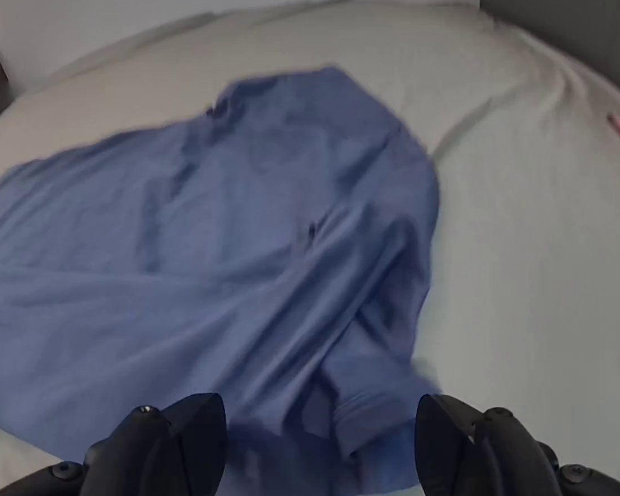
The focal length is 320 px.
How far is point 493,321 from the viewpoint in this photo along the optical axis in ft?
0.53

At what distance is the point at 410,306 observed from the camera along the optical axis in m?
0.19

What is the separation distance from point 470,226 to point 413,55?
37.7 cm

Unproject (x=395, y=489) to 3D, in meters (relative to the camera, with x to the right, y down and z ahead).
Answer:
(0.045, 0.128, 0.133)

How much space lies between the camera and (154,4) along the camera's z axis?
931mm

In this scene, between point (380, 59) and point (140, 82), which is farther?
point (140, 82)

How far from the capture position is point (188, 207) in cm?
28.9

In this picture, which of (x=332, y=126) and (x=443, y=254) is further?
(x=332, y=126)

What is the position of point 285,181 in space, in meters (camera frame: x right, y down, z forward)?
(-0.023, -0.061, 0.289)

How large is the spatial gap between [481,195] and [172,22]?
51.49 inches

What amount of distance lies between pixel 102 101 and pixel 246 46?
301 mm

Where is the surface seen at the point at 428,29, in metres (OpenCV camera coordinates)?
(0.249, -0.471, 0.551)

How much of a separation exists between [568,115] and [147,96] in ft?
2.04

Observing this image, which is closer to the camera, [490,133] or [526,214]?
[526,214]

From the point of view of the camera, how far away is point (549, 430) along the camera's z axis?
0.12m

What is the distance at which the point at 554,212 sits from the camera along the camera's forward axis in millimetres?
208

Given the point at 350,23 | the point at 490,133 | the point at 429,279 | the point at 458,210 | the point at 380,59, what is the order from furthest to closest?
1. the point at 350,23
2. the point at 380,59
3. the point at 490,133
4. the point at 458,210
5. the point at 429,279

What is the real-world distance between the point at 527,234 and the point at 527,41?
68.6 centimetres

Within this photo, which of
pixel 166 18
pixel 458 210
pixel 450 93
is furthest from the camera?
pixel 166 18

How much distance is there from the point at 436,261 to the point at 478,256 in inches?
1.21

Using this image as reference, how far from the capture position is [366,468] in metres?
0.14

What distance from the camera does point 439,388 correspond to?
0.14 meters

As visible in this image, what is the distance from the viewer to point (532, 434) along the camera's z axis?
12.0cm
